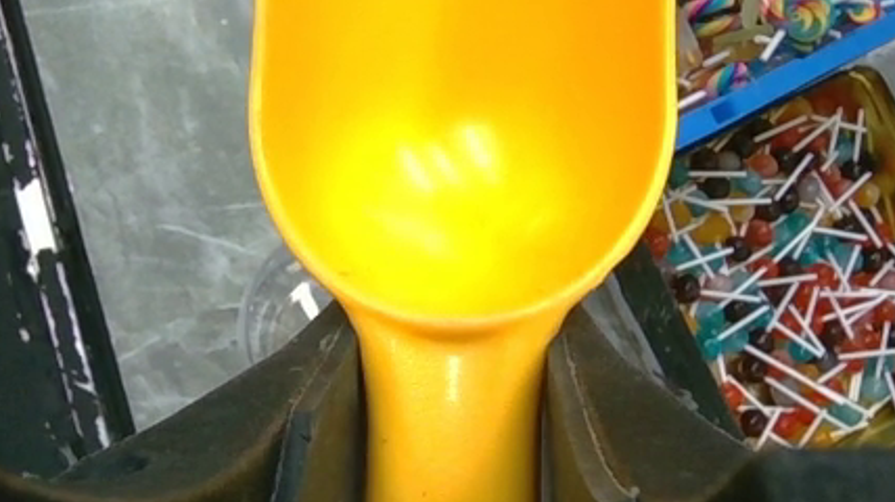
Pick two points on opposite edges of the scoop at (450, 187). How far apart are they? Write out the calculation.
Actual size ~ 5.4 cm
Edge pixels: (260, 187), (659, 187)
Apparent size = 659 - 260 = 399 px
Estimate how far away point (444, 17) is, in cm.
14.7
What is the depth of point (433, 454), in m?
0.113
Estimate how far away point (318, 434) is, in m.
0.091
